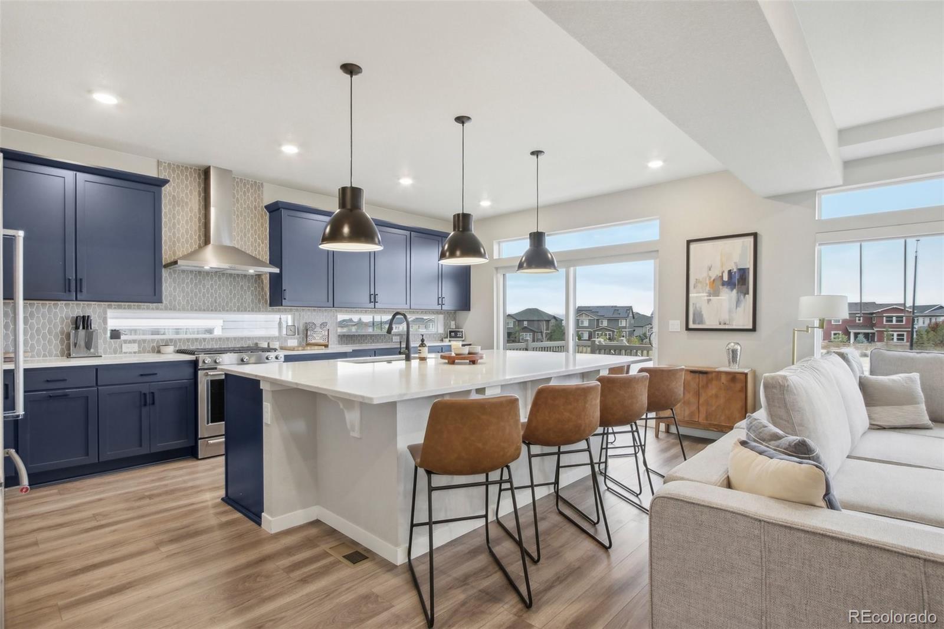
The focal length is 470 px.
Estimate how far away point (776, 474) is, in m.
1.381
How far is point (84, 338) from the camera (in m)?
4.020
